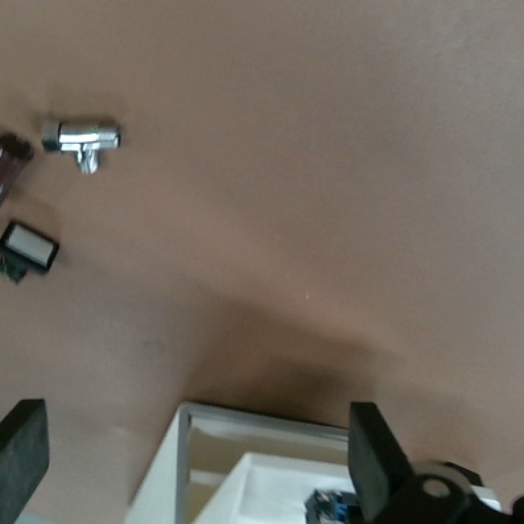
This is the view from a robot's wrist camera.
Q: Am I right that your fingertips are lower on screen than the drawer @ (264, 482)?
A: No.
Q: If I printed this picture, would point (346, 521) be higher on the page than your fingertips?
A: No.
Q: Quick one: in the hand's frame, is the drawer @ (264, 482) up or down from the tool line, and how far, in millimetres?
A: Down: 178 millimetres.
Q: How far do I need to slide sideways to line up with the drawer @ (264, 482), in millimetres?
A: Right: 40 millimetres.
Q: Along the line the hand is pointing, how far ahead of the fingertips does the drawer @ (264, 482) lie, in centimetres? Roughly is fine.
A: About 27 centimetres.
